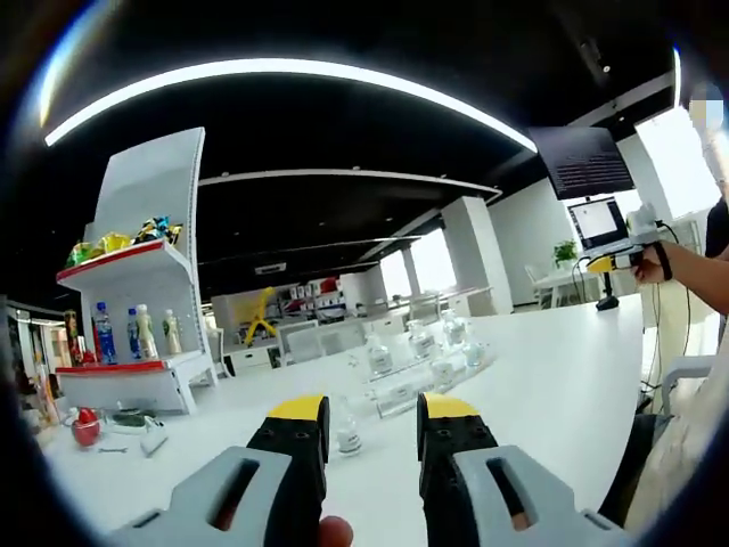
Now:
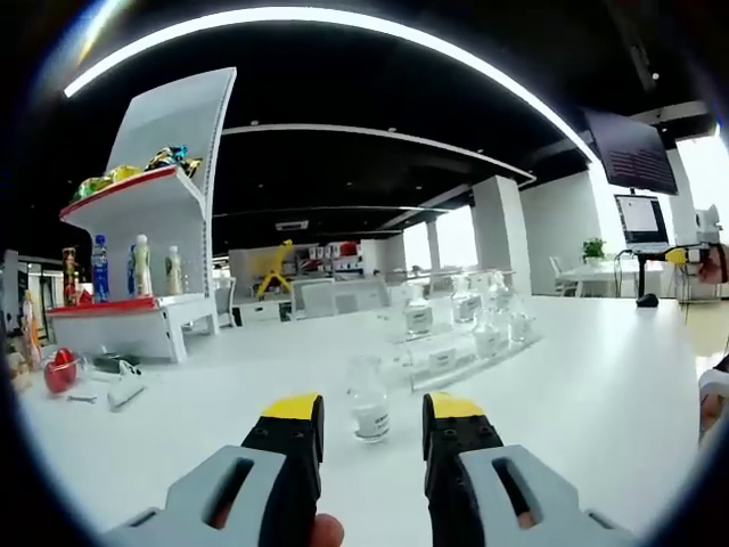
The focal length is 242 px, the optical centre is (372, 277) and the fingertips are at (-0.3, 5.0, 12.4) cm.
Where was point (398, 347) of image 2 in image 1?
[365, 385]
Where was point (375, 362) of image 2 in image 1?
[344, 399]
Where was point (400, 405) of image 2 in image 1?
[371, 428]
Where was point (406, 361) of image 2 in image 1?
[372, 396]
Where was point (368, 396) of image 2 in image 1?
[341, 424]
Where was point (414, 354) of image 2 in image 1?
[377, 391]
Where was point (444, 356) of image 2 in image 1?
[402, 389]
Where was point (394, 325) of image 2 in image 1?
[361, 369]
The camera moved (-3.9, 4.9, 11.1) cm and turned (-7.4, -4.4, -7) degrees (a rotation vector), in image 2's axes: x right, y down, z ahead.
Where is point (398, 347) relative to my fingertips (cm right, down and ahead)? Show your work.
In image 1: (365, 385)
Lens distortion: too large to triangulate
Depth ≈ 37.1 cm
Right of the camera ≈ 4.1 cm
Down from the camera ≈ 11.0 cm
Offset = (right, down, depth) − fingertips = (4.1, 11.0, 37.1) − (-0.3, 5.0, 12.4) = (4.4, 6.0, 24.7) cm
Between the fingers? no
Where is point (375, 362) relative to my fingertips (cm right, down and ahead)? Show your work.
In image 1: (344, 399)
Lens distortion: too large to triangulate
Depth ≈ 22.7 cm
Right of the camera ≈ 0.3 cm
Down from the camera ≈ 8.3 cm
Offset = (right, down, depth) − fingertips = (0.3, 8.3, 22.7) − (-0.3, 5.0, 12.4) = (0.6, 3.3, 10.3) cm
Between the fingers? no
